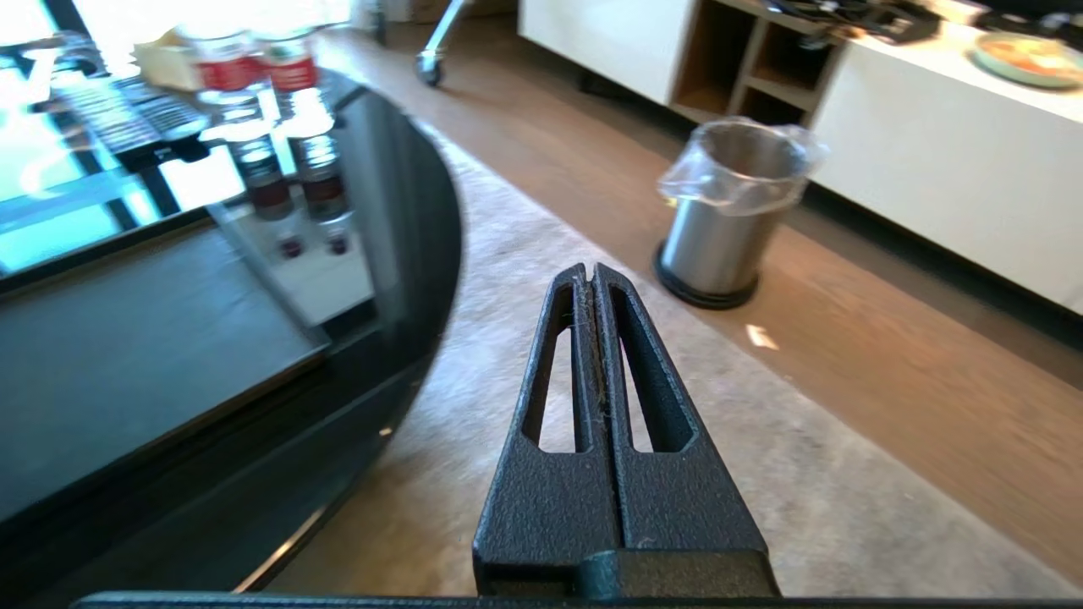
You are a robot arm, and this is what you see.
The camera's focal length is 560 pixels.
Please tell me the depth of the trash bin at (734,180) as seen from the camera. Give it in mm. 914 millimetres
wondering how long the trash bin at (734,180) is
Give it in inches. 14.2 inches
